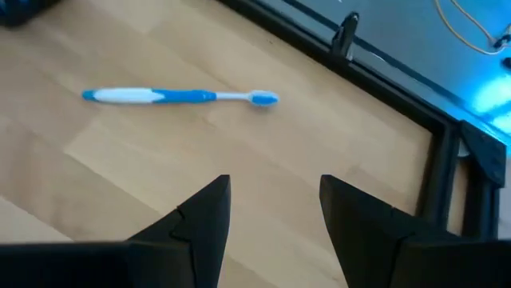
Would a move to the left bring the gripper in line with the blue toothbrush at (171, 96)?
yes

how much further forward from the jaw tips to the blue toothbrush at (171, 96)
14.8 centimeters from the fingertips.

